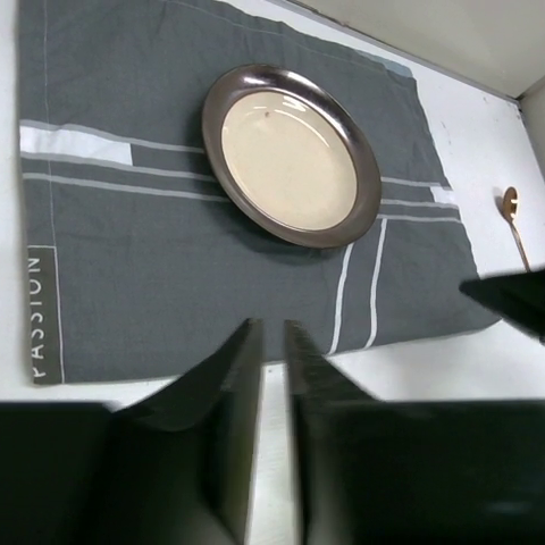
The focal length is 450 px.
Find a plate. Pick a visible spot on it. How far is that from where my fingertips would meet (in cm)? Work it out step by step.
Where the fingertips would meet: pixel (270, 327), depth ≈ 14.9 cm
Plate: pixel (291, 158), depth ≈ 49.3 cm
Ahead = object depth − fingertip depth = 49.3 − 14.9 = 34.4 cm
Right of the fingertips ≈ 0.9 cm
Down from the fingertips ≈ -15.0 cm
Distance = √(ahead² + right² + down²) = √(34.4² + 0.9² + (-15.0)²) = 37.5 cm
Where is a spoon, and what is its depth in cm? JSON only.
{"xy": [508, 209], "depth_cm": 71.0}
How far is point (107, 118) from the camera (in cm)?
39.5
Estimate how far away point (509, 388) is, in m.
0.579
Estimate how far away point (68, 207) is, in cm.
35.2
